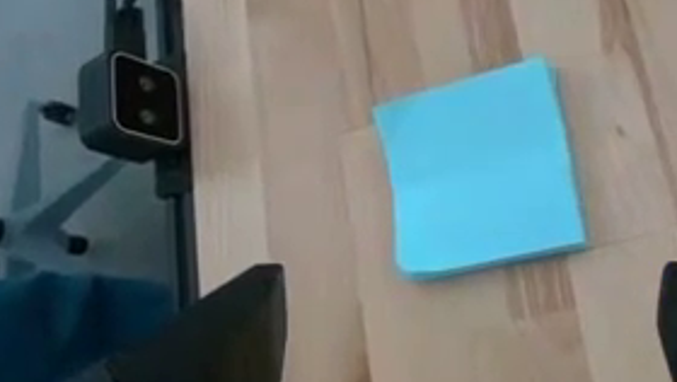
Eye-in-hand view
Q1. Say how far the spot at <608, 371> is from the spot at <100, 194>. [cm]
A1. 142.5 centimetres.

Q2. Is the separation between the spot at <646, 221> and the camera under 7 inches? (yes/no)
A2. No.

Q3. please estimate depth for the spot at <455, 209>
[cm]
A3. 31.7 centimetres.

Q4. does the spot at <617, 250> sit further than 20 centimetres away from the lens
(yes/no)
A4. Yes.

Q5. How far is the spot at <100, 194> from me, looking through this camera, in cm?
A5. 159.1 centimetres.

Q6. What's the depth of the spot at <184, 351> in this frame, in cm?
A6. 7.8 centimetres.

